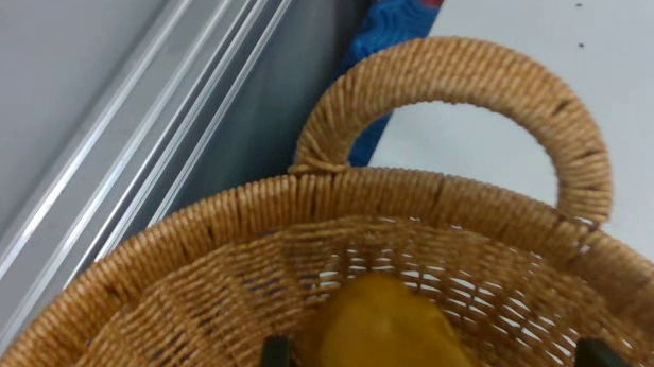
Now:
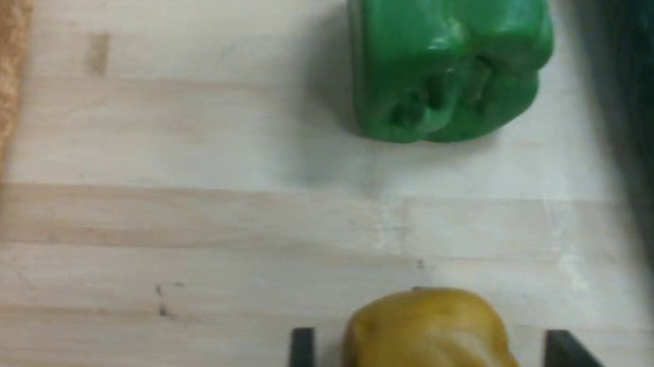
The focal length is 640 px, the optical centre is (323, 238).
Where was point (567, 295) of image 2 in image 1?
out of view
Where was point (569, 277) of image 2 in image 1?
out of view
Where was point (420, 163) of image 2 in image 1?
out of view
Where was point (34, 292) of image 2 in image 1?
out of view
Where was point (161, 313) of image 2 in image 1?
out of view
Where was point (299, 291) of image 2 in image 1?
out of view
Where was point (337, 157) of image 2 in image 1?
out of view
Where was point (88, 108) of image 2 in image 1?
out of view
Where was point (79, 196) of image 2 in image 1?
out of view
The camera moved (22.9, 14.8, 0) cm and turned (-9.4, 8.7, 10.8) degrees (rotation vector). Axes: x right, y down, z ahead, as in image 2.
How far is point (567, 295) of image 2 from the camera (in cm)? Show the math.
Match in image 1: out of view, so can't triangulate
Depth by eye ≈ 23.3 cm
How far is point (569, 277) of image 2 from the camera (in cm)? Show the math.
Match in image 1: out of view, so can't triangulate
Depth by eye ≈ 23.5 cm
